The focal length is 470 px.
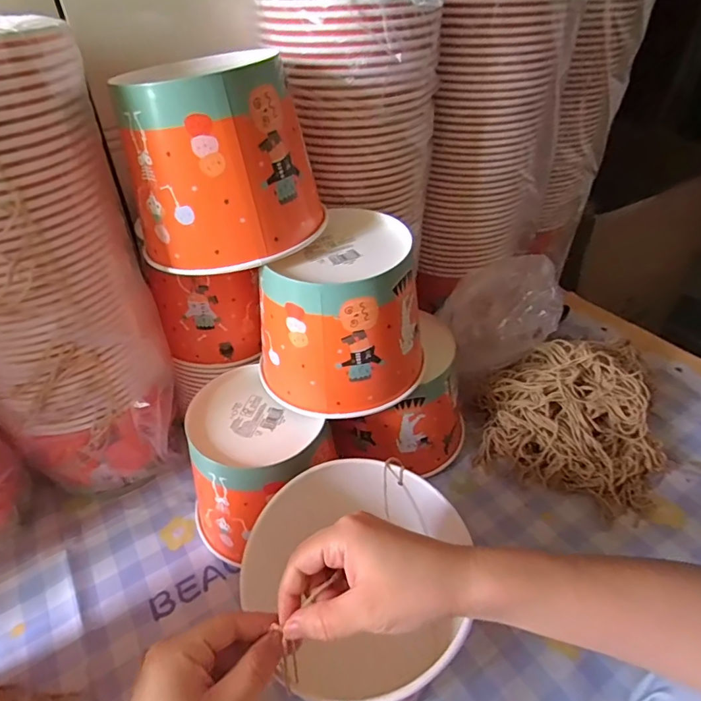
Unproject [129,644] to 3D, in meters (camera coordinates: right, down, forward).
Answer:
(-0.195, 0.258, 0.412)

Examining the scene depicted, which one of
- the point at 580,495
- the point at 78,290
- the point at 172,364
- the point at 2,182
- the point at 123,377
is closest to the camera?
the point at 2,182

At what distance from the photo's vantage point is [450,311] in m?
0.58

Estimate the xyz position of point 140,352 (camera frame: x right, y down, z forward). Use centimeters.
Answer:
(-18.7, 0.1, 40.6)

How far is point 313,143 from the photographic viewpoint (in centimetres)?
42.6

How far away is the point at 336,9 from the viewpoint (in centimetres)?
35.5

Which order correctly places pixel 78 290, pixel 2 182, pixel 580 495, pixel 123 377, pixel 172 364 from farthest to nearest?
pixel 580 495 > pixel 172 364 > pixel 123 377 > pixel 78 290 > pixel 2 182

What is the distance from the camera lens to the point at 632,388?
543 mm

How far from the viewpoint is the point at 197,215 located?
1.135 ft

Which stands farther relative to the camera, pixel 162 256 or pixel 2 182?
pixel 162 256

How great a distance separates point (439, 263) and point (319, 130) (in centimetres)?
25.9

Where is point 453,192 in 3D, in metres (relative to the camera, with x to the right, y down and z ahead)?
(0.121, -0.188, 0.560)

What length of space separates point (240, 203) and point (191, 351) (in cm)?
20.4

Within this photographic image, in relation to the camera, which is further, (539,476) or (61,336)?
(539,476)

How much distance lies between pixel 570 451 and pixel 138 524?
0.47m

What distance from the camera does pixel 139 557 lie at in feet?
1.55

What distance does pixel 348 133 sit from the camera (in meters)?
0.42

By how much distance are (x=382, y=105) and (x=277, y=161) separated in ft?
0.40

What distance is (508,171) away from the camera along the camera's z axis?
54.2cm

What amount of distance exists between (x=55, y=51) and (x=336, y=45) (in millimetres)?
206

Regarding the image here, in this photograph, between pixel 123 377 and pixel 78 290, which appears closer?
pixel 78 290

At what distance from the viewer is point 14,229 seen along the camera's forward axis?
30.1cm

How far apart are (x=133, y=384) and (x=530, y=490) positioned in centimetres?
43.4
